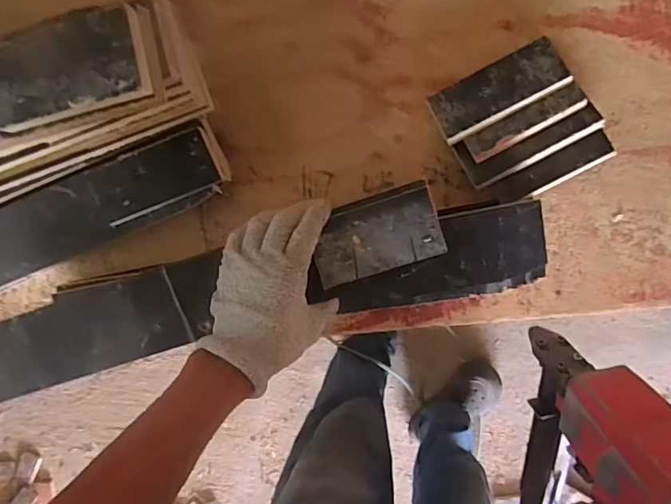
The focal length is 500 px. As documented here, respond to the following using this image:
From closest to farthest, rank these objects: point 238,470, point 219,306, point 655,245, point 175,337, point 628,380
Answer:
point 628,380
point 219,306
point 175,337
point 655,245
point 238,470

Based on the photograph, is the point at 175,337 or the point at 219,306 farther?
the point at 175,337

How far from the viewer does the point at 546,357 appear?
0.42 m

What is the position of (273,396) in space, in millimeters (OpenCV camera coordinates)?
(-164, 394, 1325)

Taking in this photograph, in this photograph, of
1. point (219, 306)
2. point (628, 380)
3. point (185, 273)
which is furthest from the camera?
point (185, 273)

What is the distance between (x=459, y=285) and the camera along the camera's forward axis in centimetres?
54.9

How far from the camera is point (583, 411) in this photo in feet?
1.11

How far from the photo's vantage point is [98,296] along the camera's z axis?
525 mm

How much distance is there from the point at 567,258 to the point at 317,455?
16.11 inches

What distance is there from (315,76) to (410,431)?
99.9 centimetres

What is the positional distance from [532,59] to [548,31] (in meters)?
0.04

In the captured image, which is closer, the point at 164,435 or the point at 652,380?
the point at 164,435

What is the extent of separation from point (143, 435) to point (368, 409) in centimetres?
49.4

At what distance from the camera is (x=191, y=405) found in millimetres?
387

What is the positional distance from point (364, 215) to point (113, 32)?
235mm

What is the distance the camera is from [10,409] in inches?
56.68

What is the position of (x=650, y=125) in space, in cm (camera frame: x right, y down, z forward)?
(36.2, -14.3, 56.0)

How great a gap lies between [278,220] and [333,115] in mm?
201

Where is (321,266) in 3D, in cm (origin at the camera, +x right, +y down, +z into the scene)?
(-1.1, 1.6, 46.9)

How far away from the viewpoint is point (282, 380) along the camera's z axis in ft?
4.35

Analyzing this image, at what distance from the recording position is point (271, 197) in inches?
24.49

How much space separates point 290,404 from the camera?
52.41 inches

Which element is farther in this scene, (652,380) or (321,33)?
(652,380)
